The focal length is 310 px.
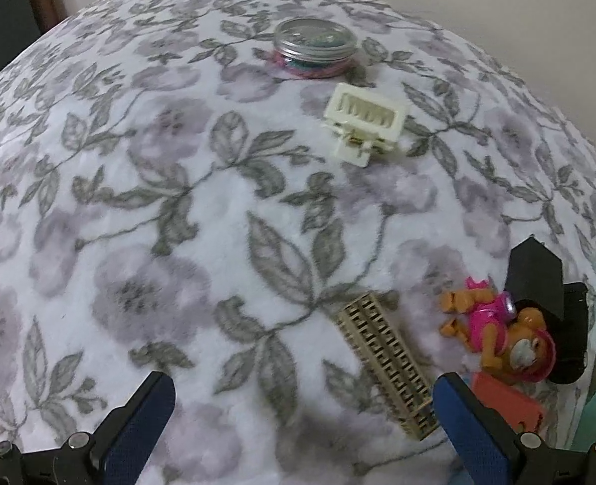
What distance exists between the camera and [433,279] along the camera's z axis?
0.554ft

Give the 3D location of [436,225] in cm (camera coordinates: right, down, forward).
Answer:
(8.8, -1.3, 18.4)

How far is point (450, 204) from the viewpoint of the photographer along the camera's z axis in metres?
0.192

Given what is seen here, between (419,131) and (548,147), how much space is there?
0.169m

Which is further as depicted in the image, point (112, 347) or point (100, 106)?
point (100, 106)

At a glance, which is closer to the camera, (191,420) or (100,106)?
(191,420)

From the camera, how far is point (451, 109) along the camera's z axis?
238 mm

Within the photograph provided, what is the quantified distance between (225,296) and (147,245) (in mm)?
57

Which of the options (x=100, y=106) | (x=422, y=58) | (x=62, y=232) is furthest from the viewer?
(x=422, y=58)

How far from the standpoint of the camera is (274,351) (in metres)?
0.146

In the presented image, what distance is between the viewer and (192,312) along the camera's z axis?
5.90 inches

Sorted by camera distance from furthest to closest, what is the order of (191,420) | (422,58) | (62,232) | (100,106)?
(422,58)
(100,106)
(62,232)
(191,420)

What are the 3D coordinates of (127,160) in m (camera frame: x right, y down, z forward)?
(-0.118, -0.061, 0.187)

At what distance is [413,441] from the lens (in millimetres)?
130

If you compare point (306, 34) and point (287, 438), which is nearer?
point (287, 438)

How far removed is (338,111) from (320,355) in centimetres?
14.7

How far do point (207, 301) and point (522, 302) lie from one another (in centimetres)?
17.9

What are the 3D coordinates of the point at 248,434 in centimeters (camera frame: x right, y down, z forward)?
(-2.5, 9.2, 12.7)

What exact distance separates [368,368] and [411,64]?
28.6cm

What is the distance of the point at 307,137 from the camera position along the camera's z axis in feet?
0.667

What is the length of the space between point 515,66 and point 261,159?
398 millimetres

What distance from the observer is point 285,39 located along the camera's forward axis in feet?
0.701

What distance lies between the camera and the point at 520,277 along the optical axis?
15.5 centimetres
